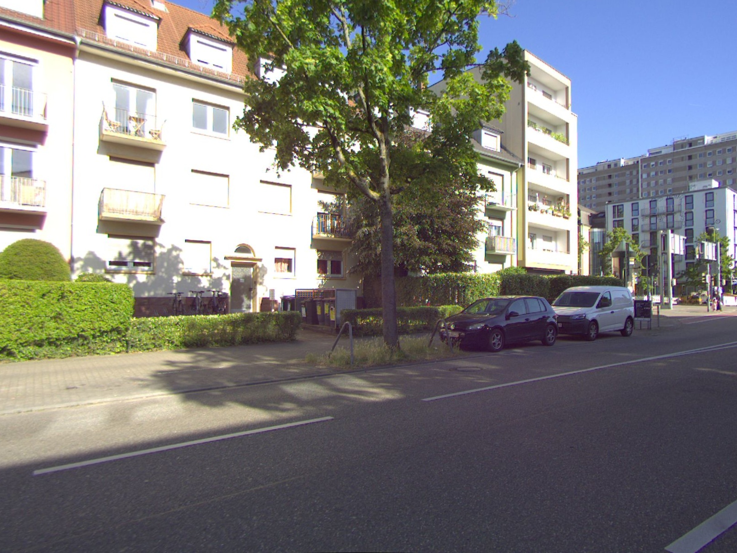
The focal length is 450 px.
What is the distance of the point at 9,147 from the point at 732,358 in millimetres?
24937

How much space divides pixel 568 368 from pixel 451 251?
13083 millimetres

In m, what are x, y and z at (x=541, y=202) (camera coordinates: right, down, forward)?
(14.05, -5.74, 36.94)

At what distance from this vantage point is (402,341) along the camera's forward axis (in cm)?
1175

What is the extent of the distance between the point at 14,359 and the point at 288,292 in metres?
13.0

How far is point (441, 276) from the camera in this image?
1991 centimetres

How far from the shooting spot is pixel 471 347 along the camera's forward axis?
12.6 meters

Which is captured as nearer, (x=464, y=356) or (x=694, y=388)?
(x=694, y=388)

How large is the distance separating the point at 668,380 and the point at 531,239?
2982 cm

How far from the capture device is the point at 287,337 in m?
14.2

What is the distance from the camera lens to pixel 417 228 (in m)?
21.6

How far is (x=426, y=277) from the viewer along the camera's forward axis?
20.5 metres

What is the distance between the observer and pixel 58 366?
9.09m

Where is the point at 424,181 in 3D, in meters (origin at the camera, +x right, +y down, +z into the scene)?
(1.53, -2.47, 12.32)

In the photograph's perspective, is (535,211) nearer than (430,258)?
No

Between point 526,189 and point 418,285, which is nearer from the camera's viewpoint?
point 418,285

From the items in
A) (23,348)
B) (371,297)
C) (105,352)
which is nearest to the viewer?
(23,348)

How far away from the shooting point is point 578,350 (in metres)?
11.9

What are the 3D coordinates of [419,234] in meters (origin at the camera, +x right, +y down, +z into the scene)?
(2.35, -1.85, 20.82)

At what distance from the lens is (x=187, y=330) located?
12.3m

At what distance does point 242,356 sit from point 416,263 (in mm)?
14885

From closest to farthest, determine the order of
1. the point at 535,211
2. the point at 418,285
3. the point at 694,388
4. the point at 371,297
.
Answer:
1. the point at 694,388
2. the point at 418,285
3. the point at 371,297
4. the point at 535,211

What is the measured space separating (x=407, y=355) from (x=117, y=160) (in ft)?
48.0
